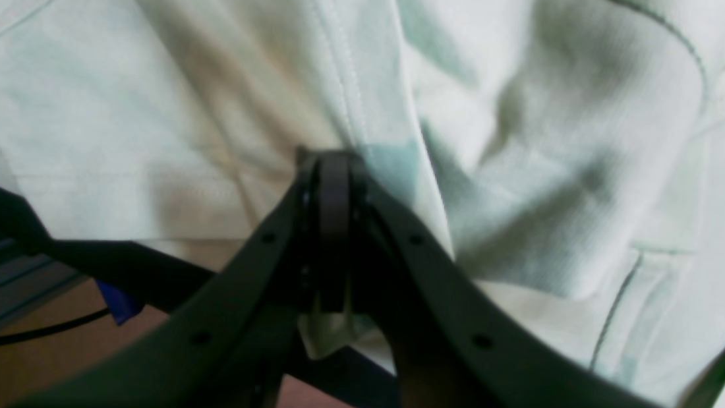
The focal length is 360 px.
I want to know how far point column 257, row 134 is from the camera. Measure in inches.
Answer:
4.1 in, roughly.
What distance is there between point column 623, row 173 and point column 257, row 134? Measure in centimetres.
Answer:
Roughly 9.6 cm in a straight line.
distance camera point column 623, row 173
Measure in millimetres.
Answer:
Looks like 93 mm.
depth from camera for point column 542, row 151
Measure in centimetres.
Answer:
Maybe 9.5 cm.
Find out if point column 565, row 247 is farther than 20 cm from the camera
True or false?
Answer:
False.
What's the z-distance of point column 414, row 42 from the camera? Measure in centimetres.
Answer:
Close to 9.3 cm.
